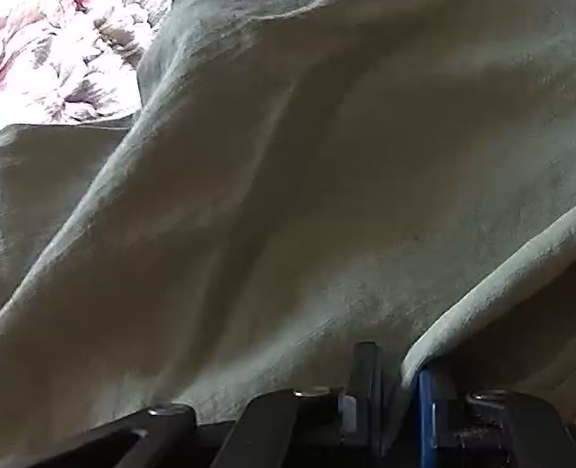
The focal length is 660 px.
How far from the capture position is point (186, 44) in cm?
20.1

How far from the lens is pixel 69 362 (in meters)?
0.179

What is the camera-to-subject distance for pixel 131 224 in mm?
184

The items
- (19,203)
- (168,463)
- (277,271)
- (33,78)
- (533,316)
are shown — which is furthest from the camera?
(33,78)

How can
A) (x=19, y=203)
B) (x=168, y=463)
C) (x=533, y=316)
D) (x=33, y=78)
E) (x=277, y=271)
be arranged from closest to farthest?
(x=168, y=463) < (x=533, y=316) < (x=277, y=271) < (x=19, y=203) < (x=33, y=78)

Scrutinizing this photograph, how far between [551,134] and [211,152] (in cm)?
9.5

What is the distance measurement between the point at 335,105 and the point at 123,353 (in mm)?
92

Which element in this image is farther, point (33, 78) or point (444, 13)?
point (33, 78)

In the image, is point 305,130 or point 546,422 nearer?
point 546,422

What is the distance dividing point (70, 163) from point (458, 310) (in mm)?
141

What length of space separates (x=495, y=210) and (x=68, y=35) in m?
0.252

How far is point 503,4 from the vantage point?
0.187m

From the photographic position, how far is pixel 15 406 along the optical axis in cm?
17.9

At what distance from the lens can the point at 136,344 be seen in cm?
17.8

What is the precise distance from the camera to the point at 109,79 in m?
0.288

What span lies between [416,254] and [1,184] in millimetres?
149

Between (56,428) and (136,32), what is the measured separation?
0.192 meters

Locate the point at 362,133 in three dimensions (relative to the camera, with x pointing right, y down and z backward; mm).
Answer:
(21, -28, -182)

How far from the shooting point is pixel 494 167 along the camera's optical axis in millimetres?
168

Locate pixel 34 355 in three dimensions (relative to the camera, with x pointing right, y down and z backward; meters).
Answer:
(-0.075, 0.035, -0.180)

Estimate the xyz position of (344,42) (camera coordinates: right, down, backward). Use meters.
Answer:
(0.016, -0.057, -0.190)

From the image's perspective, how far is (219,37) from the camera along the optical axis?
0.637 ft

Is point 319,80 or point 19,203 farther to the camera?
point 19,203
